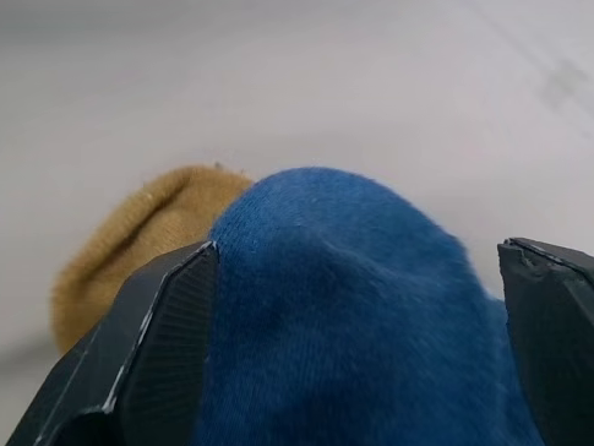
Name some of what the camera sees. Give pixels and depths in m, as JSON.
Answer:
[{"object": "blue sock", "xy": [343, 328], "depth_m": 0.103}]

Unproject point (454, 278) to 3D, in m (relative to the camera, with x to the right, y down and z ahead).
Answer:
(0.040, 0.014, 0.120)

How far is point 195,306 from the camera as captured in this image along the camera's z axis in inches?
3.36

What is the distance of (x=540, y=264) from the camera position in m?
0.084

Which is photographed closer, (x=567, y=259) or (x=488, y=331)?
(x=567, y=259)

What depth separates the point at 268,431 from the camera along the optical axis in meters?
0.097

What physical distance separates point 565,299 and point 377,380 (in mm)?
42

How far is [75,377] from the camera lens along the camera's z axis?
2.49 inches

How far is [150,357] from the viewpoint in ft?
0.220

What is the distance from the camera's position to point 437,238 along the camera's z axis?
13.1 centimetres

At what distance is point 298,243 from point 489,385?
5.2 centimetres

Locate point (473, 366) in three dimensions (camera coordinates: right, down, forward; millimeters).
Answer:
(39, 32, 105)

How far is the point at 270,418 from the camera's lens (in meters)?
0.098

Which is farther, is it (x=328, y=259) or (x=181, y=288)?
(x=328, y=259)

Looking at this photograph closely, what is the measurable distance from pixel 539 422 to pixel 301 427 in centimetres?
4.4

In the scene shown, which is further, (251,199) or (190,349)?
(251,199)

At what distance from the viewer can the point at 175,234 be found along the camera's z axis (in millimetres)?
118

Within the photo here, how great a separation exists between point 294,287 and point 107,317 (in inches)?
1.73
